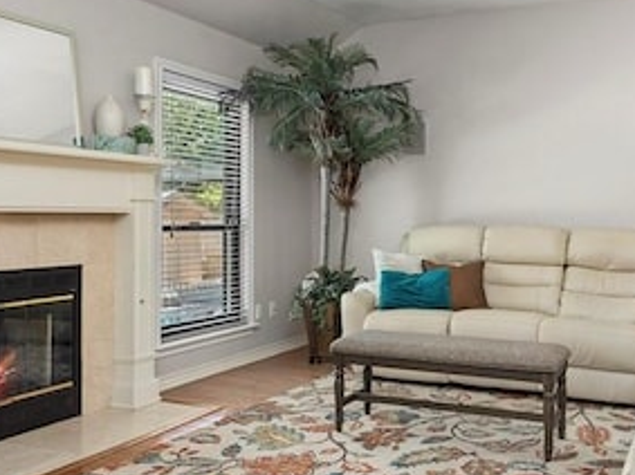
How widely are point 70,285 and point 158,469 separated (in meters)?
1.29

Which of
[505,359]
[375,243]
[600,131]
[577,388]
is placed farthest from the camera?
[375,243]

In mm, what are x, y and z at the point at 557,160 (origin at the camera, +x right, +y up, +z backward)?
(1793, 577, -4741)

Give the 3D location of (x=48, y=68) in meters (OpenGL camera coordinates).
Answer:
(-1.35, 0.88, -3.76)

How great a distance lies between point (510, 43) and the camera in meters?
4.91

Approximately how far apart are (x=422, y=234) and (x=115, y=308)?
2111 mm

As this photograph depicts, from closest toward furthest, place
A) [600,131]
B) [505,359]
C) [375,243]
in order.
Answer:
[505,359], [600,131], [375,243]

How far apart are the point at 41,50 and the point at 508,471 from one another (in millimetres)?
3097

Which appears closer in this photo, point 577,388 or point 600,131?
point 577,388

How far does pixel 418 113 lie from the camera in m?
5.30

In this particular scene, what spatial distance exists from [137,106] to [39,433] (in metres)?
1.91

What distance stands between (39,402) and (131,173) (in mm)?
1276

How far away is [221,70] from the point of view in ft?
16.4

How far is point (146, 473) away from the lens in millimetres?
2976

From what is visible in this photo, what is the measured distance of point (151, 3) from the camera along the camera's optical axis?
173 inches

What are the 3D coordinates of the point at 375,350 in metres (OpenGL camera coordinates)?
(0.30, -0.55, -3.24)

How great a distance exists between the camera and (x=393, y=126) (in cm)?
511

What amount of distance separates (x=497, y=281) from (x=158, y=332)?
2.22 m

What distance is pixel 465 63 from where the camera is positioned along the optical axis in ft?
16.8

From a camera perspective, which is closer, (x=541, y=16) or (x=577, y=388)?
(x=577, y=388)

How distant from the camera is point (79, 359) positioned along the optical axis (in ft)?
12.8

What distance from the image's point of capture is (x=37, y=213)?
12.1ft
